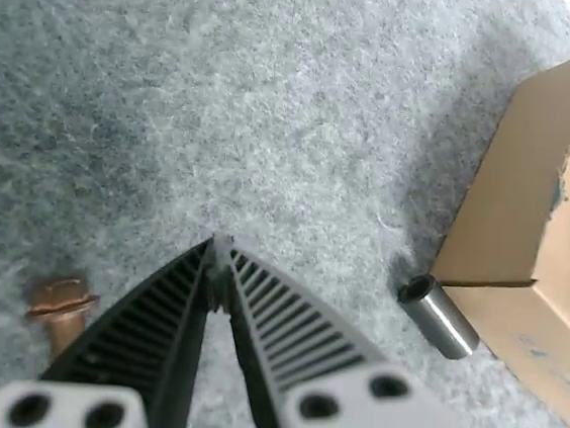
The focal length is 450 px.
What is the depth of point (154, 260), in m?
0.16
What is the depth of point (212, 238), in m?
0.13
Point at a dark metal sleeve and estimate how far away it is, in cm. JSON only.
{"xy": [439, 318], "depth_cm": 19.0}
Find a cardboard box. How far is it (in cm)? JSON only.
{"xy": [514, 216], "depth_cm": 19.3}
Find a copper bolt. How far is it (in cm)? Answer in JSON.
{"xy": [60, 305], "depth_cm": 12.9}
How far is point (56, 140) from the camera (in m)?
0.15
